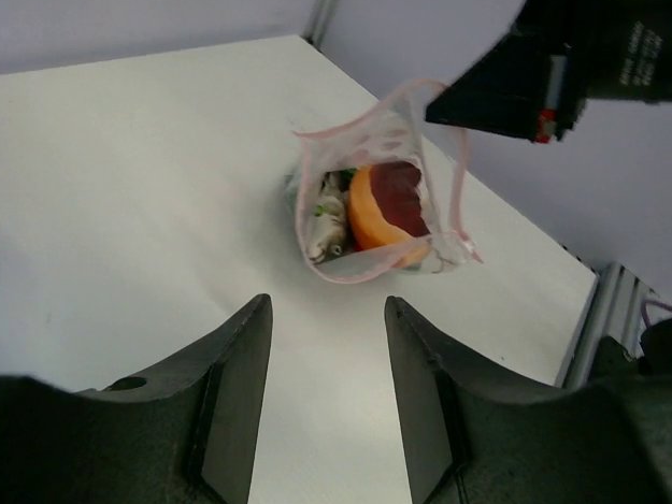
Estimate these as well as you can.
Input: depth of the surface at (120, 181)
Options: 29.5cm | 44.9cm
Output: 44.9cm
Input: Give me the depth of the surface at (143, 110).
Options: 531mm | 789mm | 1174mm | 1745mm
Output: 531mm
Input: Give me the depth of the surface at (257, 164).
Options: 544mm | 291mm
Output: 544mm
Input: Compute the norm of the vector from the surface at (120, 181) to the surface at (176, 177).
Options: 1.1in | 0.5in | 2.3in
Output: 2.3in
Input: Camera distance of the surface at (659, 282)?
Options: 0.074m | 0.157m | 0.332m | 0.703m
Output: 0.703m
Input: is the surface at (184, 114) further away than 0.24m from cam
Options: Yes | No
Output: Yes
